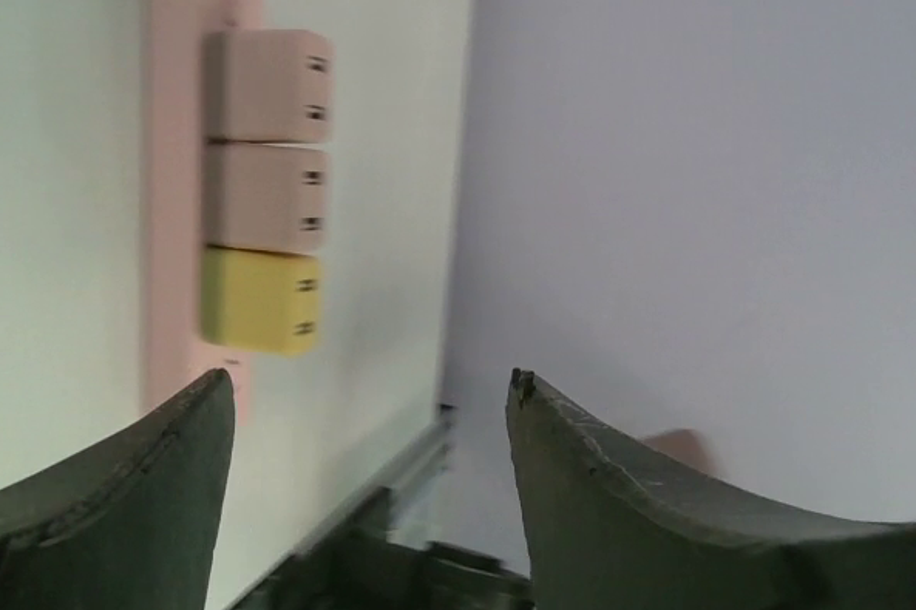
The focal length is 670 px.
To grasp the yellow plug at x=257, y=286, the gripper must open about 4.8 cm.
